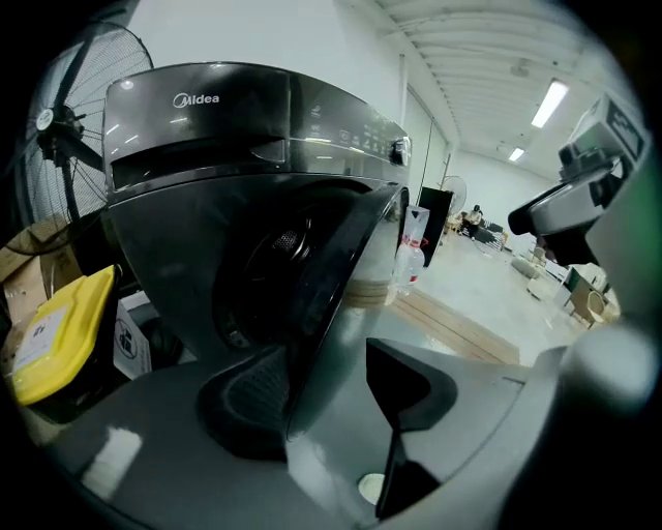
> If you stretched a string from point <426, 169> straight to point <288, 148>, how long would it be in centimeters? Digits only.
372.8
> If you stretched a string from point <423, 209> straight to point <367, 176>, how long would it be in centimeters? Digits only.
142.3
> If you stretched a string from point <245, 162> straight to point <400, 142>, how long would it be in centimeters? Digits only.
32.0
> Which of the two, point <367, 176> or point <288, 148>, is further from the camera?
point <367, 176>
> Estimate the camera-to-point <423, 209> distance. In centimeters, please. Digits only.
134.9
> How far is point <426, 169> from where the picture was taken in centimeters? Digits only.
266.1
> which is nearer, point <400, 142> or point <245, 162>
point <245, 162>
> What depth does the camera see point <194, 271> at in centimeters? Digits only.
15.2
